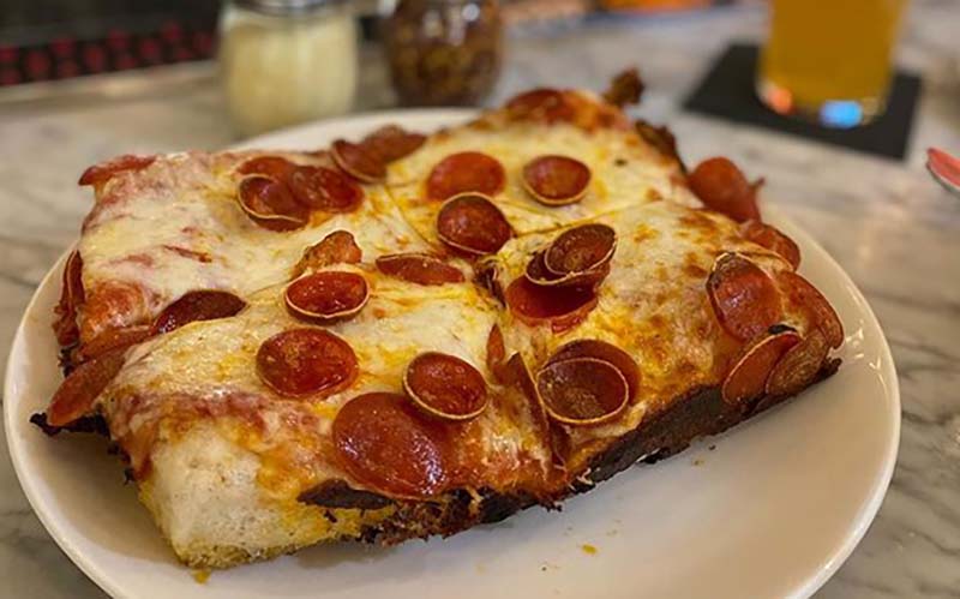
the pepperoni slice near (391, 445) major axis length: 1.5 inches.
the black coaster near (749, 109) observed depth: 33.9 inches.
